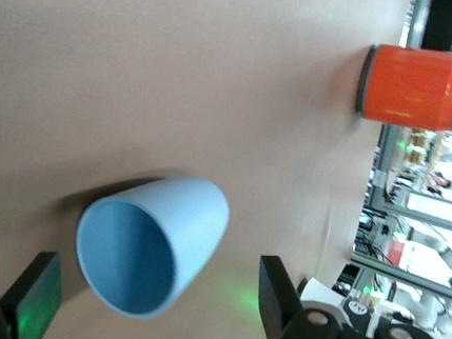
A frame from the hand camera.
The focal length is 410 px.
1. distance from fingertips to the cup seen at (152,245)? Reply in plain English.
From the end effector fingertips to the cup seen at (152,245) it is 5.5 in.
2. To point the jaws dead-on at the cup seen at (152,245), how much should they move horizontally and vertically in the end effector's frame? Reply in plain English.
To center the cup seen at (152,245) on the tool axis, the gripper moves 0.6 in to the left and 1.4 in down.
